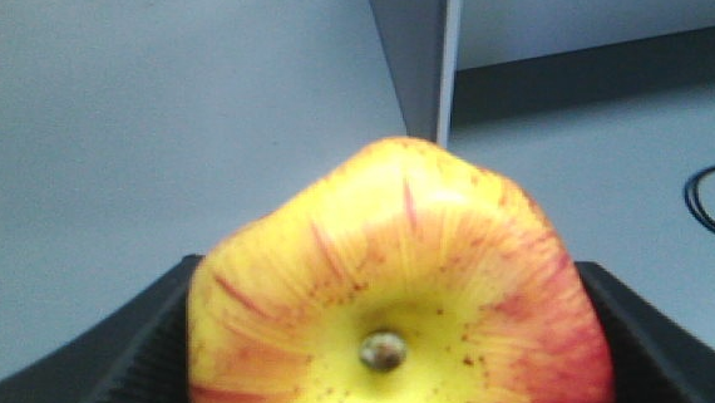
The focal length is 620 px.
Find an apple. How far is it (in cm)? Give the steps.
Location: (398, 322)
Edges: (188, 303), (590, 303)
Span in the image = 590 - 188 = 402 px
True span ≈ 6.1 cm
Distance = focal length × true span / span in the image = 620 × 6.1 / 402 = 9.4 cm
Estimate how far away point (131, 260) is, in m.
1.194
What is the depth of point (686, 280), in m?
1.164
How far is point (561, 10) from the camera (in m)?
1.370
